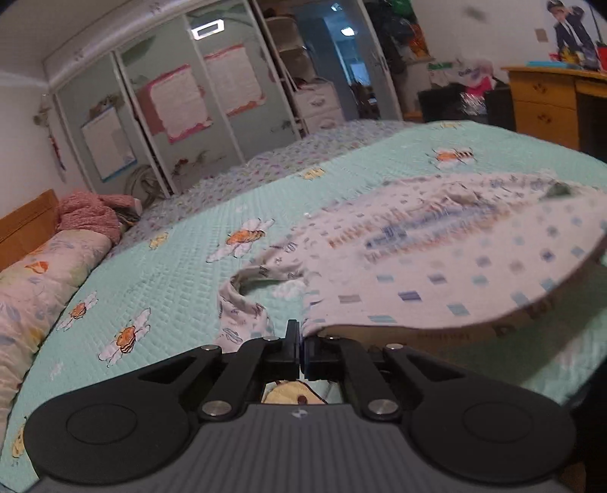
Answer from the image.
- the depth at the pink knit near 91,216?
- roughly 1.11 m
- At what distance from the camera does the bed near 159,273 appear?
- roughly 0.64 m
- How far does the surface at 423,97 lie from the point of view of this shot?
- roughly 1.54 m
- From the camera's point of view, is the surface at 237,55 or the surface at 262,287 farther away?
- the surface at 237,55
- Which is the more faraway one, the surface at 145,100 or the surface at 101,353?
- the surface at 145,100
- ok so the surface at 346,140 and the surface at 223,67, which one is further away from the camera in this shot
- the surface at 223,67
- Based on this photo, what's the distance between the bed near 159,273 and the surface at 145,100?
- roughly 2.15 m
